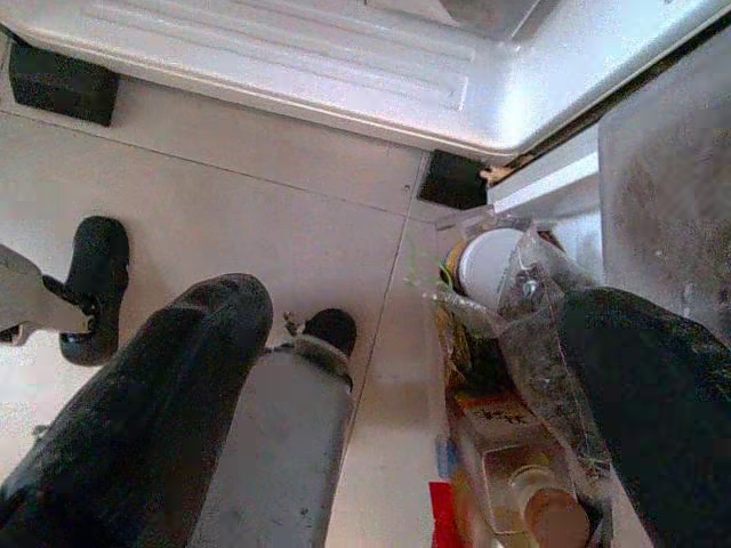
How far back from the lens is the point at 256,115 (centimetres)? Around 62 centimetres
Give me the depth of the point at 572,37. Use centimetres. Around 39 centimetres
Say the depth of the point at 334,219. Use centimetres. Around 63 centimetres
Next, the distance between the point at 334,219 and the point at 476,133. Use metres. Around 0.22 metres
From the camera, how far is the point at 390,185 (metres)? Around 0.63 metres
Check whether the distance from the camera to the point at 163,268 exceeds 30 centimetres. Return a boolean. True
